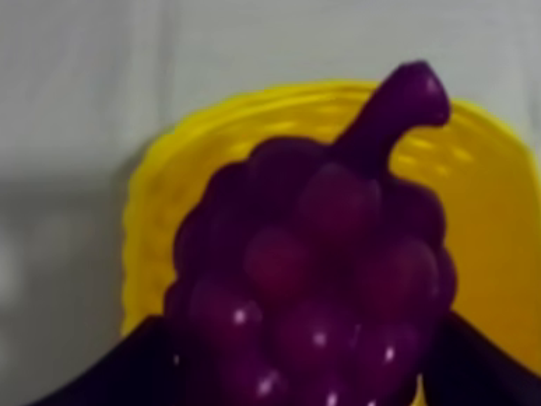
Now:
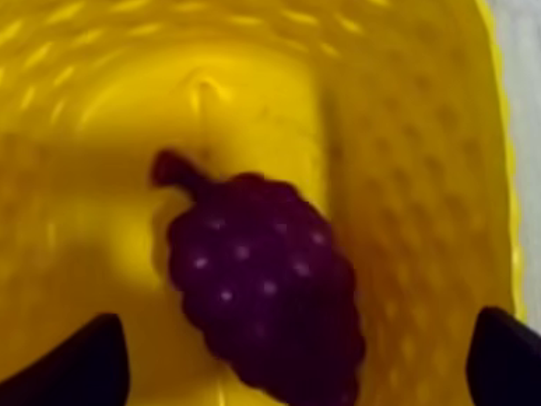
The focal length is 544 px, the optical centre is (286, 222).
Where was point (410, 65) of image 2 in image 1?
[484, 205]
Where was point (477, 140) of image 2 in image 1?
[529, 266]
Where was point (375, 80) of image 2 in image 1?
[455, 210]
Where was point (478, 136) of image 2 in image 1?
[530, 263]
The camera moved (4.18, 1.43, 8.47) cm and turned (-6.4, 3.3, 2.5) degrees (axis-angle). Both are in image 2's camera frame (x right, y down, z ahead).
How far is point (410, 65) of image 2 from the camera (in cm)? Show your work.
Match in image 1: (484, 205)
Lens distortion: too large to triangulate
Depth by eye: about 19.1 cm
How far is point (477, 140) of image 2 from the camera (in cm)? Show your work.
Match in image 1: (529, 266)
Lens distortion: too large to triangulate
Depth by eye: about 16.0 cm
